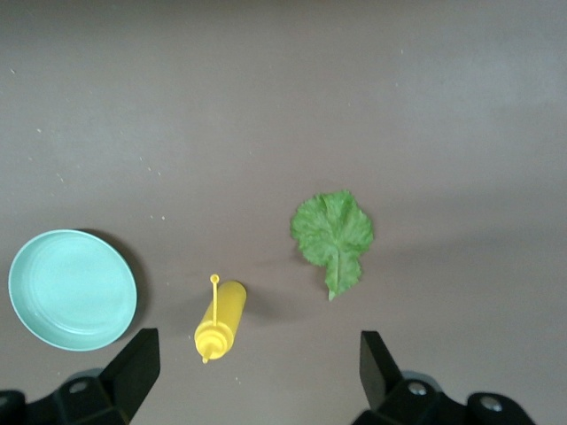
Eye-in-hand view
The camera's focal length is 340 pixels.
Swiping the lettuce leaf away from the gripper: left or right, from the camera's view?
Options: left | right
right
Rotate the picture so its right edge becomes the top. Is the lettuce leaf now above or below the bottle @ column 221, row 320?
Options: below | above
above
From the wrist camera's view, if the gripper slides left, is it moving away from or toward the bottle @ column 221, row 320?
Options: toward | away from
toward
